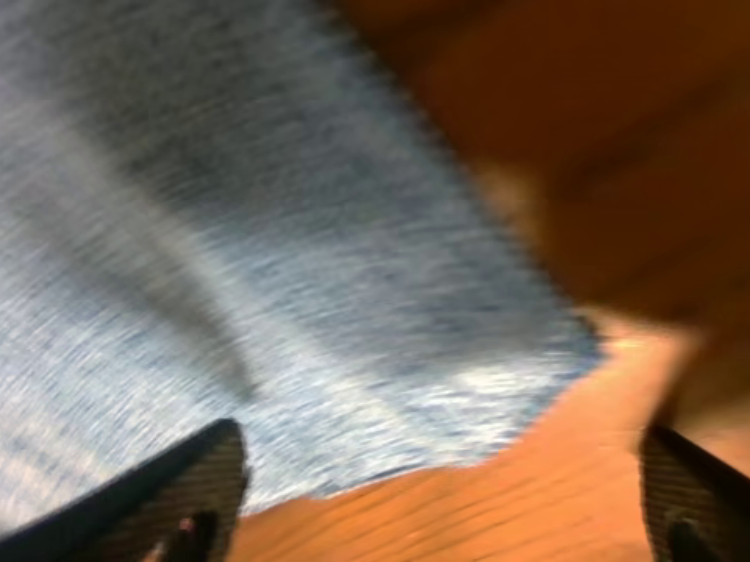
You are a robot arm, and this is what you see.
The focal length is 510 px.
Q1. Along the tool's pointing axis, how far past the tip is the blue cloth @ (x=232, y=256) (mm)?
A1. 5 mm

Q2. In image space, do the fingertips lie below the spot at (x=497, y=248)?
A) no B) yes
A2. B

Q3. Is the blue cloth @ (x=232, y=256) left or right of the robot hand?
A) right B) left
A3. B

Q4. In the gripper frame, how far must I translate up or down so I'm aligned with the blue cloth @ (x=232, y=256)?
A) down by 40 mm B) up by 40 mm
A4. B

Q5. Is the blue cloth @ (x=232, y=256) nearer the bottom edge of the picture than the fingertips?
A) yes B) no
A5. B

